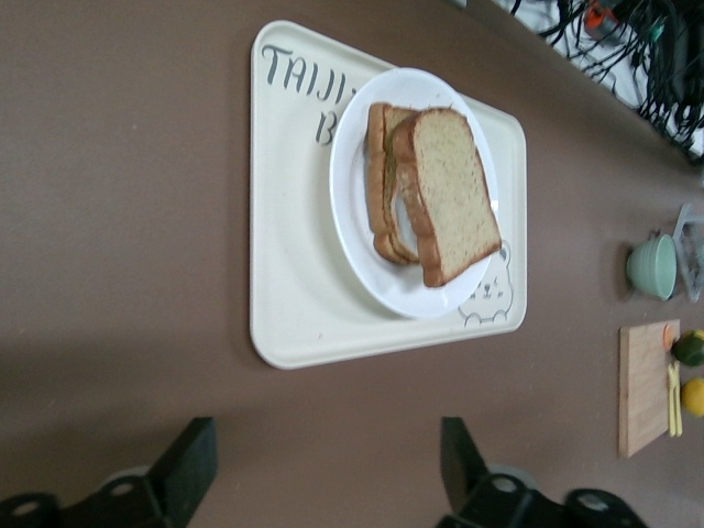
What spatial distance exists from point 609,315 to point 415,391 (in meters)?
0.513

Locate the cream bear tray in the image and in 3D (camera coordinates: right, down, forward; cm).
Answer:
(293,253), at (-4.9, -1.2, 33.5)

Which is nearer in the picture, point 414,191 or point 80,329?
point 80,329

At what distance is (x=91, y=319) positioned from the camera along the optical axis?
248mm

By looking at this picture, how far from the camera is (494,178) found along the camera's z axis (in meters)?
0.500

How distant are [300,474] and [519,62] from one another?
55.4cm

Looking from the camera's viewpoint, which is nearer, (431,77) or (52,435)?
(52,435)

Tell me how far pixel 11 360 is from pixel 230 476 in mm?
158

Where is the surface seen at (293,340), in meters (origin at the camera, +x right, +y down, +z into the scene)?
(-0.049, 0.056, 0.335)

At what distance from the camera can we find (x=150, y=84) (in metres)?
0.269

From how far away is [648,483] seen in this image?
34.80 inches

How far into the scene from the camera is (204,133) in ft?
0.954

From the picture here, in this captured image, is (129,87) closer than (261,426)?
Yes

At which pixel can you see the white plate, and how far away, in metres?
[352, 220], 0.372 metres

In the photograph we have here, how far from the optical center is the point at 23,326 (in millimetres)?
228

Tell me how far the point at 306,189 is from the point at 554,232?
431 millimetres

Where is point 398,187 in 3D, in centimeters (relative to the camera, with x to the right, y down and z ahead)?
(3.7, -7.0, 36.7)

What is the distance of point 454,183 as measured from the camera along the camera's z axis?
36.6 centimetres

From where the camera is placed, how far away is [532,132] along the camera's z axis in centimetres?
57.8
